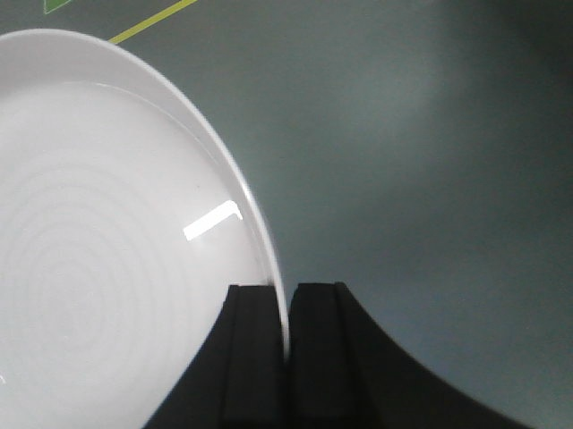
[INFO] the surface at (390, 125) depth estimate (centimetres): 150
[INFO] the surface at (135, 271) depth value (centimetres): 16
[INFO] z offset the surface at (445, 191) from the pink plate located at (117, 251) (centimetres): 90
